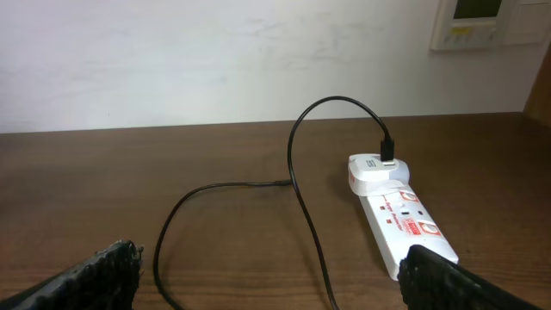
Straight-line distance, the point at (133,233) to the socket at (409,228): 0.322m.
The z-distance from the camera to the socket at (409,228) is 0.297m.
Out of the white wall panel at (491,21) and the white plug at (377,170), the one further from the camera is the white wall panel.
The estimated depth of the point at (455,200) from the camera is 0.372m.
